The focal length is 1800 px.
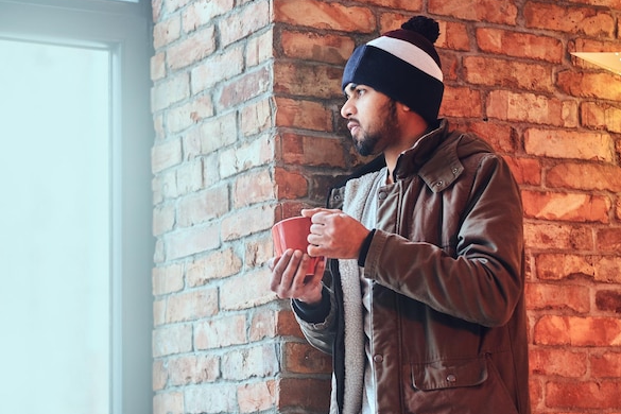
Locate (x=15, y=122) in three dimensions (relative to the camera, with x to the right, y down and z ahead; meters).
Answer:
(-0.81, -0.23, 4.94)

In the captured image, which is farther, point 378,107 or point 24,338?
point 24,338

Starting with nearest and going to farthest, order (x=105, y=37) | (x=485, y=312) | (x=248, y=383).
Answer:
1. (x=485, y=312)
2. (x=248, y=383)
3. (x=105, y=37)

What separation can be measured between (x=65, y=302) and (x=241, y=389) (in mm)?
811

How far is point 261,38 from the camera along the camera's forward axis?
4320 millimetres

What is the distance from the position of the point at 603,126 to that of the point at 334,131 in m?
0.83

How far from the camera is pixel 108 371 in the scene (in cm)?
495

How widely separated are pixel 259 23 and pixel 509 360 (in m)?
1.20

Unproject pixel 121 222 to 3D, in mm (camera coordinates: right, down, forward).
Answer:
(-522, 42, 4981)

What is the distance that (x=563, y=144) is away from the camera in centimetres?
463

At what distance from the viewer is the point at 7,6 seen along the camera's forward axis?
16.1 ft

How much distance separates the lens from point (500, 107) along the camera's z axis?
4542 millimetres

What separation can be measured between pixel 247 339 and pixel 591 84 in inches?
46.5

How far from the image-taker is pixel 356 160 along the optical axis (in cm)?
433

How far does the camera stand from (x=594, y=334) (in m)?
4.54

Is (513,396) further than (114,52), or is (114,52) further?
(114,52)

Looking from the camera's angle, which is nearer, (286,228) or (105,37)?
(286,228)

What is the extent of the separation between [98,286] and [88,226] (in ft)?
0.55

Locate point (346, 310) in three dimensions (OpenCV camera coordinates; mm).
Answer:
(77, 221, 3844)

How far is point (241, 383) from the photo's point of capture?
4.32 m

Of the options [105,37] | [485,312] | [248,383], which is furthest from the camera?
[105,37]

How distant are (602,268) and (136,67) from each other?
4.72ft

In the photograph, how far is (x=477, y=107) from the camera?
14.8 ft
